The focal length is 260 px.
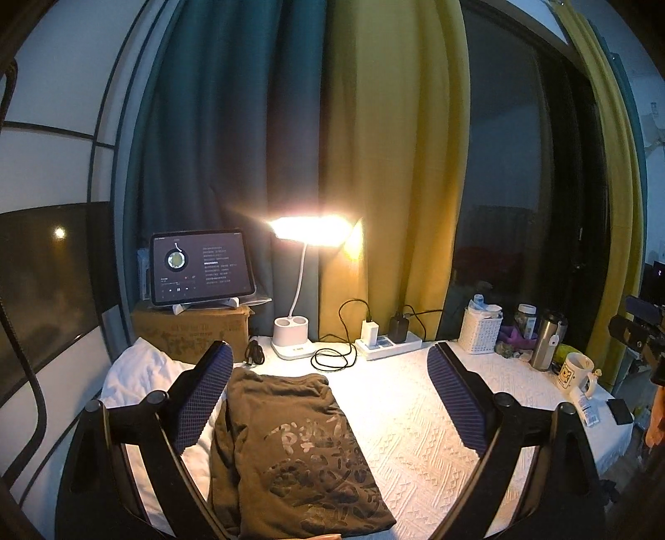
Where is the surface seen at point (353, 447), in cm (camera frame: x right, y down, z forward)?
(3.6, 26.8, 33.0)

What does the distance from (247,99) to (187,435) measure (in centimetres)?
62.7

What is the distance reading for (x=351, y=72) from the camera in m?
0.438

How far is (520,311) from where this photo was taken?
2.164 ft

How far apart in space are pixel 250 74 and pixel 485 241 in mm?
834

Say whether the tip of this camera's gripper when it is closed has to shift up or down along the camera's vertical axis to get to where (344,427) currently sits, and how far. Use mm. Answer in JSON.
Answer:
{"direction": "down", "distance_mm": 217}

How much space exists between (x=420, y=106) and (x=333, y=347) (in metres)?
0.690

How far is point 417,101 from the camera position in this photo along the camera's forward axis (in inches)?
20.55

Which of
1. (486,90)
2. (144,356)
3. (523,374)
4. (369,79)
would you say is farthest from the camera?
(486,90)

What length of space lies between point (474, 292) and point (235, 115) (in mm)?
802

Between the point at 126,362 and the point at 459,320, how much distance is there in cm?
85.2

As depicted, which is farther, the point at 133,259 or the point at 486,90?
the point at 486,90

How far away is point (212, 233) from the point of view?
56.9 centimetres

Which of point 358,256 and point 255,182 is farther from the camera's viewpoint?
point 358,256

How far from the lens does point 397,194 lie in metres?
0.585

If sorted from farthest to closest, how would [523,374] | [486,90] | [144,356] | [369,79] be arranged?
[486,90], [523,374], [369,79], [144,356]

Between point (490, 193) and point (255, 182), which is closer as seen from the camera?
point (255, 182)

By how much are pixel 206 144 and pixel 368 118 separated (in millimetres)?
404

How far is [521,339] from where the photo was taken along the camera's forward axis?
60.3 centimetres

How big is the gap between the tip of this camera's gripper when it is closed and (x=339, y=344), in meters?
0.590

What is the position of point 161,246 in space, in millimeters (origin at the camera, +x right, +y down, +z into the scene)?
(-389, -65, 493)

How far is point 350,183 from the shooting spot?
0.537 metres

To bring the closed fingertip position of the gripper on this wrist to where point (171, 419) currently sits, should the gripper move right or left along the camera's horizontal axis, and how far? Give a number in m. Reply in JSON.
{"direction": "left", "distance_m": 0.050}

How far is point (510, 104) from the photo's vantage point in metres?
0.612

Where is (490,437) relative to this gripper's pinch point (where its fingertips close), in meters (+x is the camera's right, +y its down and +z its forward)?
(0.049, 0.015, -0.075)

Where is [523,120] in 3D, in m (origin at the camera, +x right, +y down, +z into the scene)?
(0.742, -0.595, 0.635)

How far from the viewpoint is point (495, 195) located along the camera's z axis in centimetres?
69.8
